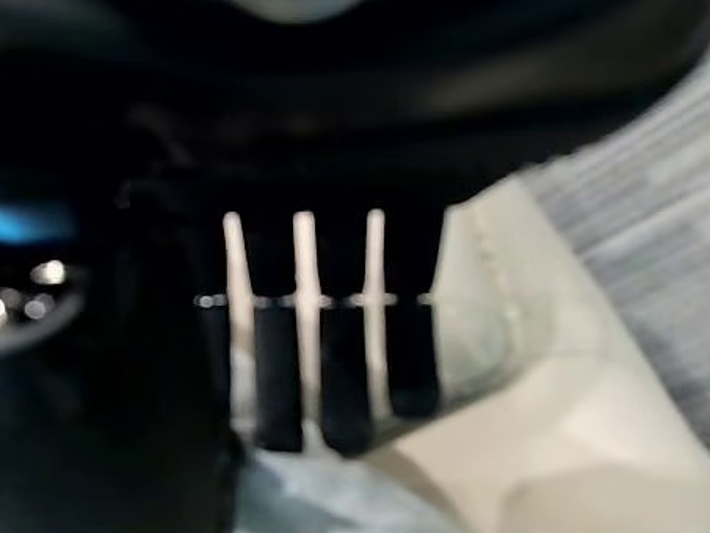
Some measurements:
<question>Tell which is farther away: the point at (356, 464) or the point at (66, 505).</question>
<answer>the point at (356, 464)</answer>
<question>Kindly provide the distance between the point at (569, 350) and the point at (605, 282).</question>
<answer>40.0 cm</answer>
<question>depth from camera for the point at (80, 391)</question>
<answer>6.2 cm</answer>
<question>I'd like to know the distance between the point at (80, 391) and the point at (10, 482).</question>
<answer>2.0 cm</answer>
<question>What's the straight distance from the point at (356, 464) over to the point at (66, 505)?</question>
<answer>7.8 cm</answer>
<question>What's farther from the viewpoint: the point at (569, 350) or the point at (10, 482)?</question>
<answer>the point at (569, 350)</answer>
